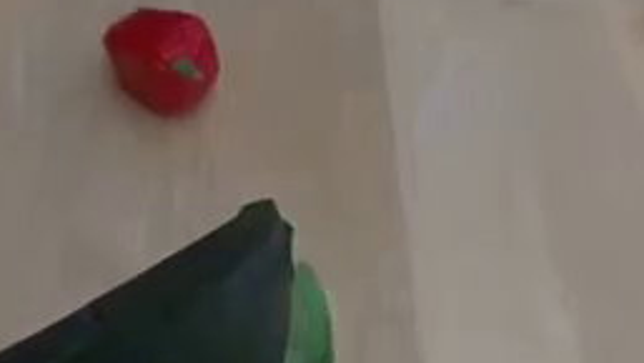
Which is the more distant of the spot at pixel <612, 161> and the spot at pixel <201, 354>? spot at pixel <612, 161>
Is the spot at pixel <399, 133> set back farther from the camera than the spot at pixel <8, 304>? Return a boolean. True
Tell me the distance from the viewpoint to the spot at pixel <449, 88>. Report lengths in inches. Number only. 11.1
